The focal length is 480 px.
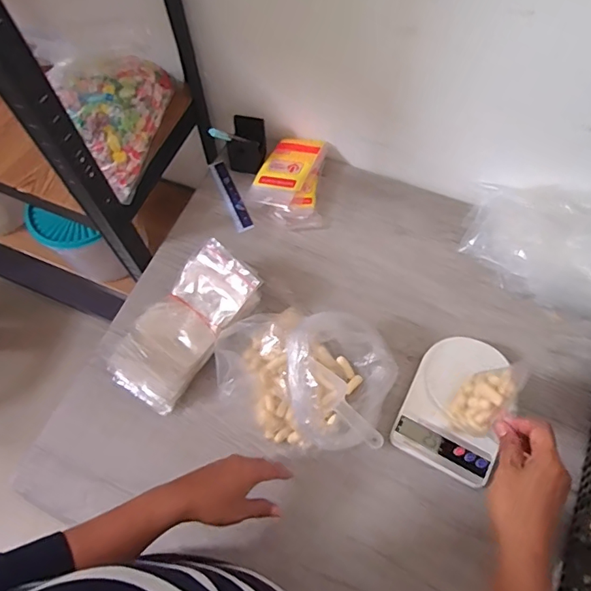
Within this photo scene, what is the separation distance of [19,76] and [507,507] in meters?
0.64

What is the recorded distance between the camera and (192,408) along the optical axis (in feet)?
2.25

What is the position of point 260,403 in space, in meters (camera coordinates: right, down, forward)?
(-0.049, 0.147, 0.664)

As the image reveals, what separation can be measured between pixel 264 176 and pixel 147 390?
0.40 metres

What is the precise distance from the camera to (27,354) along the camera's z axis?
1441 mm

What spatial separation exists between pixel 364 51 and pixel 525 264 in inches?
16.61

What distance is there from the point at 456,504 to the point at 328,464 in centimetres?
16.6

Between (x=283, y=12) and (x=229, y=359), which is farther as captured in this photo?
(x=283, y=12)

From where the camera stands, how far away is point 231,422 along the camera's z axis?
676 millimetres

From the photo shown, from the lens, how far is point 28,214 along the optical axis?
0.90 meters

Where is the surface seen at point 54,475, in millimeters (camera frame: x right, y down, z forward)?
(-330, 245, 658)

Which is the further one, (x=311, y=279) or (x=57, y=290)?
(x=57, y=290)

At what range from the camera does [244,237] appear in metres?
0.80

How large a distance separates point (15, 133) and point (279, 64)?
1.479ft

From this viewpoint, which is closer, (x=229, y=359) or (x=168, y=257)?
(x=229, y=359)

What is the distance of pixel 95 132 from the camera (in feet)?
2.21

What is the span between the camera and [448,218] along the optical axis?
79.9 centimetres

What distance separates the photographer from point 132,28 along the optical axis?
2.200 feet

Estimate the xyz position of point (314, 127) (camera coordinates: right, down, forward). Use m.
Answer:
(0.034, -0.303, 0.854)

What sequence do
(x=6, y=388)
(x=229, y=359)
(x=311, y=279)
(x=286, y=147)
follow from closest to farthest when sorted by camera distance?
(x=229, y=359)
(x=311, y=279)
(x=286, y=147)
(x=6, y=388)

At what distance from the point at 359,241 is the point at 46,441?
21.77 inches

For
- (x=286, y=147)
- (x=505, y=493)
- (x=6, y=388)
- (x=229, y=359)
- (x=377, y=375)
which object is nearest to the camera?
(x=505, y=493)

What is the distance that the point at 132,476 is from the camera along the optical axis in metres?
0.67
